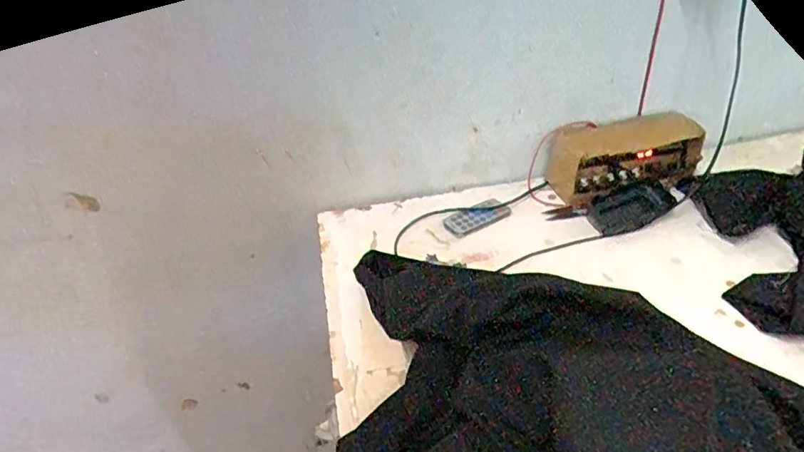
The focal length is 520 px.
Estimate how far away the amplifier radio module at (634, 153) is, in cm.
65.9
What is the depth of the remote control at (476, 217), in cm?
64.0
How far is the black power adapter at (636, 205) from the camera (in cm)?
61.9
